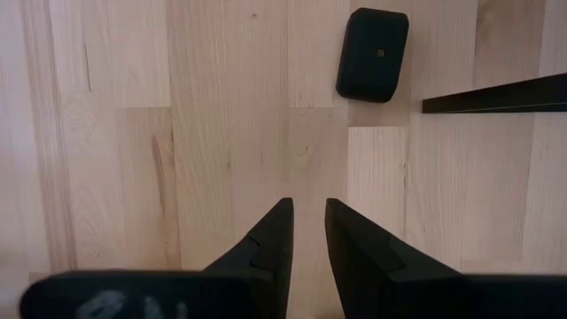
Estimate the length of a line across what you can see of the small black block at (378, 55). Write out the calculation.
True span ≈ 4.1 cm
Endpoints: (342, 49), (401, 60)
Span in the image = √((401 - 342)² + (60 - 49)²) = 60 px
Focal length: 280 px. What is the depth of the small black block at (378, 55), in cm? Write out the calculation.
Distance = focal length × true span / span in the image = 280 × 4.1 / 60 = 19.1 cm
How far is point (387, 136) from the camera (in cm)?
22.8
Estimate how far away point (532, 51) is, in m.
0.21
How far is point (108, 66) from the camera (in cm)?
22.8
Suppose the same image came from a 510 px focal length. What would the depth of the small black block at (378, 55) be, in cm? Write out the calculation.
Distance = focal length × true span / span in the image = 510 × 4.1 / 60 = 34.9 cm
